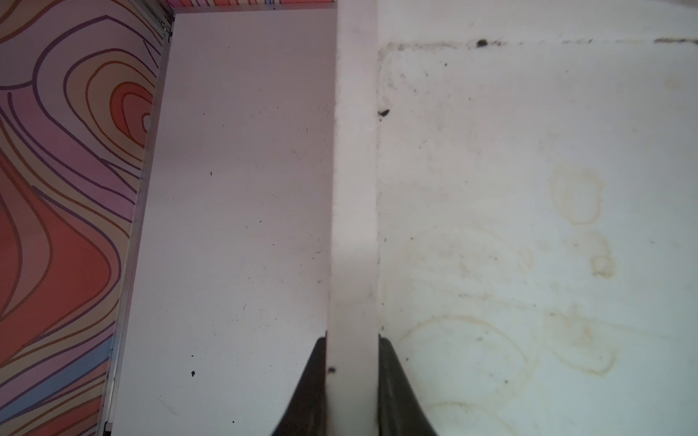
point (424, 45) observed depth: 13 centimetres
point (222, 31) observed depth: 43 centimetres
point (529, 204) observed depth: 12 centimetres
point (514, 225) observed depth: 12 centimetres
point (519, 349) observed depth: 11 centimetres
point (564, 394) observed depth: 11 centimetres
